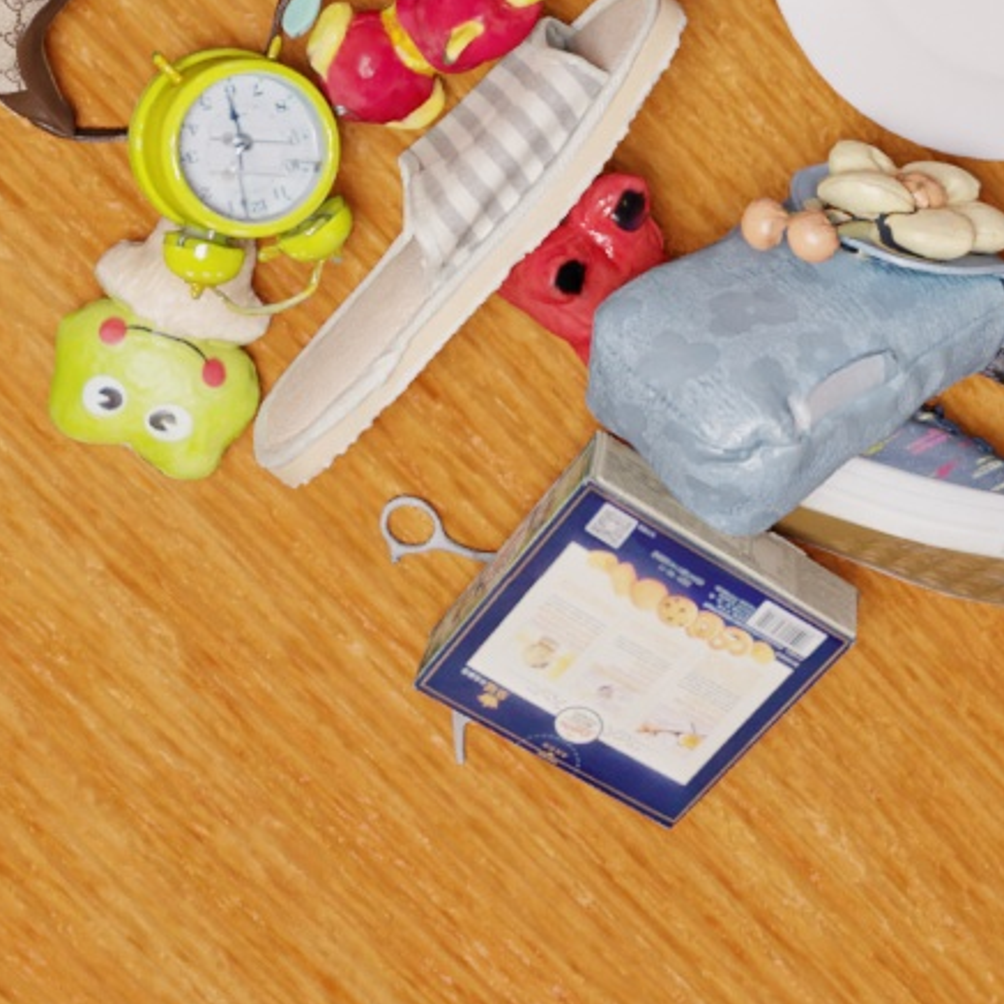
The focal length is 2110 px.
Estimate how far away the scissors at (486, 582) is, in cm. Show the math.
Opposite edges: (594, 442), (454, 755)
Real span across the line of sight ≈ 15.9 cm
Apparent span = √((594 - 454)² + (755 - 442)²) = 343 px
Distance = focal length · real span / apparent span = 2110 · 15.9 / 343 = 97.8 cm
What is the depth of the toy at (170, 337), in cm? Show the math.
Opposite edges: (162, 222), (59, 432)
Real span across the line of sight ≈ 10.4 cm
Apparent span = √((162 - 59)² + (432 - 222)²) = 234 px
Distance = focal length · real span / apparent span = 2110 · 10.4 / 234 = 93.8 cm
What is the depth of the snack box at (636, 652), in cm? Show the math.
Opposite edges: (668, 492), (459, 759)
Real span across the line of sight ≈ 15.1 cm
Apparent span = √((668 - 459)² + (759 - 492)²) = 339 px
Distance = focal length · real span / apparent span = 2110 · 15.1 / 339 = 94.0 cm
